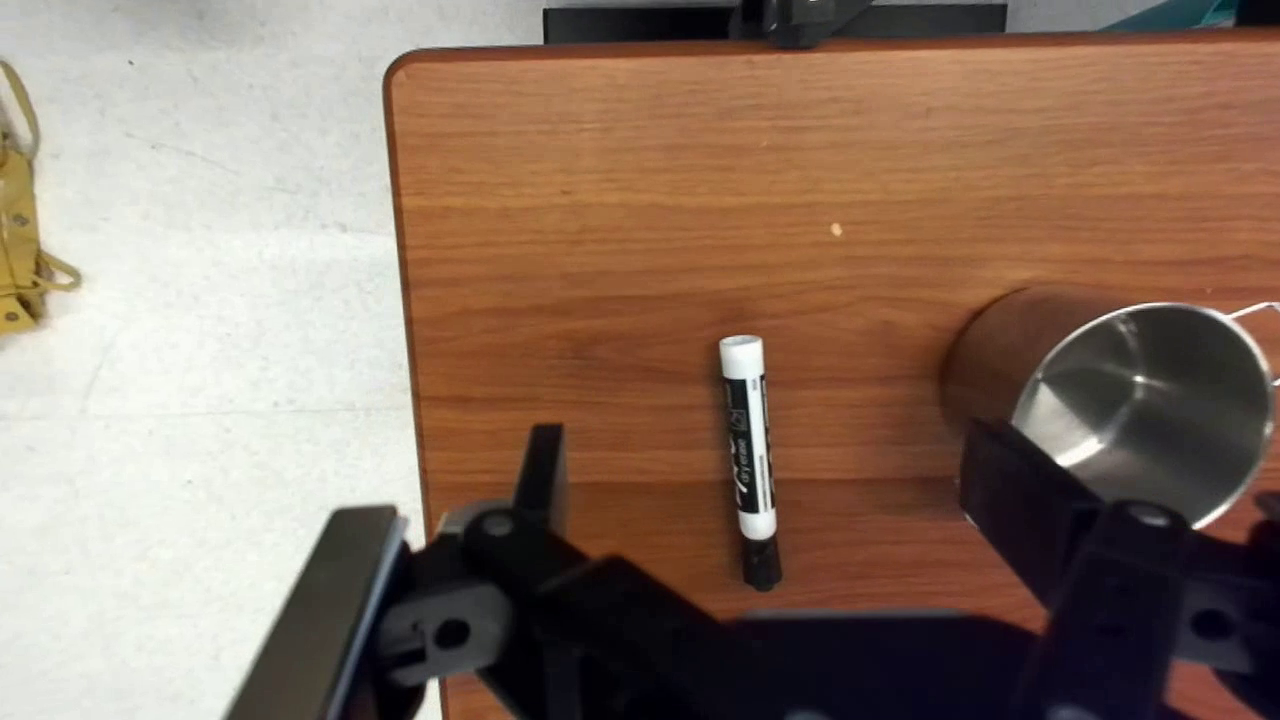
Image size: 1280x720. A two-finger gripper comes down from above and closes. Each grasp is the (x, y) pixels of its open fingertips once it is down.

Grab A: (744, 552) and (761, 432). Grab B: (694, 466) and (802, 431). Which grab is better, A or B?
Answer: B

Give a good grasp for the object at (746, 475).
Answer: [[707, 467], [791, 457]]

